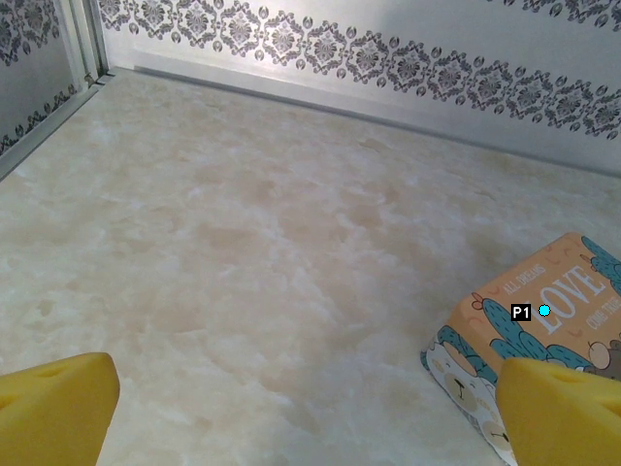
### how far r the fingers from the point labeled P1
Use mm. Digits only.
238

